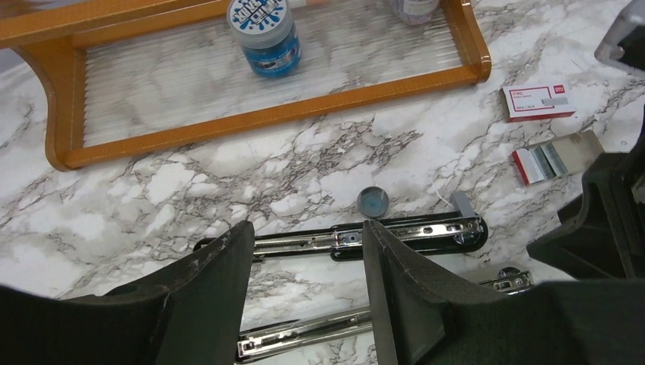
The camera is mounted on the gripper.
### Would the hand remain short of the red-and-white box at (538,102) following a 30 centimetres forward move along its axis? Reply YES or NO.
NO

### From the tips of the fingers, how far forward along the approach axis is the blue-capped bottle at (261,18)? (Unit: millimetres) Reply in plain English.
Along the gripper's pointing direction, the blue-capped bottle at (261,18) lies ahead of the fingertips by 253 millimetres.

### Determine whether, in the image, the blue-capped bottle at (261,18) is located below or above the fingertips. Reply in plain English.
The blue-capped bottle at (261,18) appears above the fingertips in the image.

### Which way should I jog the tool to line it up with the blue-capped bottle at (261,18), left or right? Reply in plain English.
Relative to the end effector, the blue-capped bottle at (261,18) falls on the left.

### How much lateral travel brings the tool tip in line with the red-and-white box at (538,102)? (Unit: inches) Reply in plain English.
Measured sideways from the fingers, the position of the red-and-white box at (538,102) is 9.5 inches to the right.

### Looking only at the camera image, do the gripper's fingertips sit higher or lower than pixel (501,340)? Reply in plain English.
In the camera image, the gripper's fingertips appear higher than pixel (501,340).

